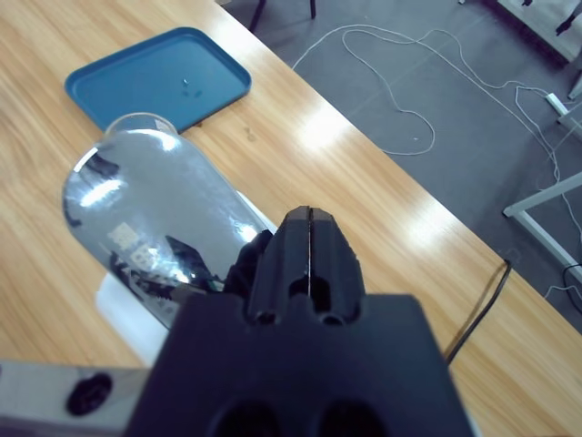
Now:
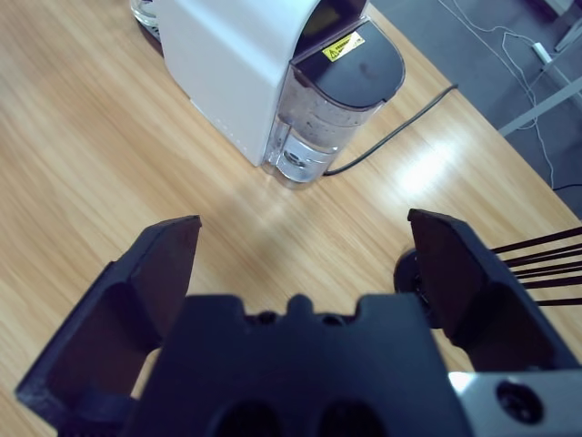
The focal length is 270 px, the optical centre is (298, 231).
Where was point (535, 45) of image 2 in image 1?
[548, 96]
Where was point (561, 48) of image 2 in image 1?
[575, 96]
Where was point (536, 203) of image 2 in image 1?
out of view
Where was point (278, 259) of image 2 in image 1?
out of view
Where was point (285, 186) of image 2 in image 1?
out of view
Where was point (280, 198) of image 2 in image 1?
out of view
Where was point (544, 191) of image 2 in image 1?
out of view
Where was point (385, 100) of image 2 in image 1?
out of view
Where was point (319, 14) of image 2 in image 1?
out of view
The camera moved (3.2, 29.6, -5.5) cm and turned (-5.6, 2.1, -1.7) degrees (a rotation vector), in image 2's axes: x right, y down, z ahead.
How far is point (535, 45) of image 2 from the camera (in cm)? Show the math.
In image 1: (548, 96)
Lens distortion: too large to triangulate
Depth ≈ 211.3 cm
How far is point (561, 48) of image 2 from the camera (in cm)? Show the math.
In image 1: (575, 96)
Lens distortion: too large to triangulate
Depth ≈ 224.8 cm
